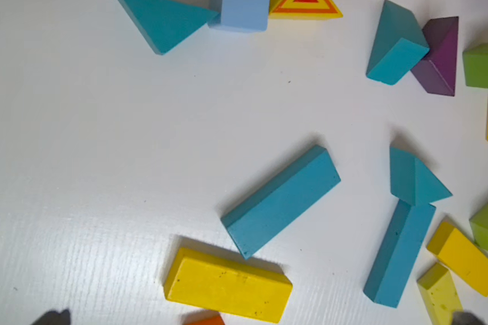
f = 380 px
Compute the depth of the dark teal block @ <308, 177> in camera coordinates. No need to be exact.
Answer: 28 cm
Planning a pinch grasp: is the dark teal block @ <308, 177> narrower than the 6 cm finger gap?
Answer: yes
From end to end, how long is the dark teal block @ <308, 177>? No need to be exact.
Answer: 9 cm
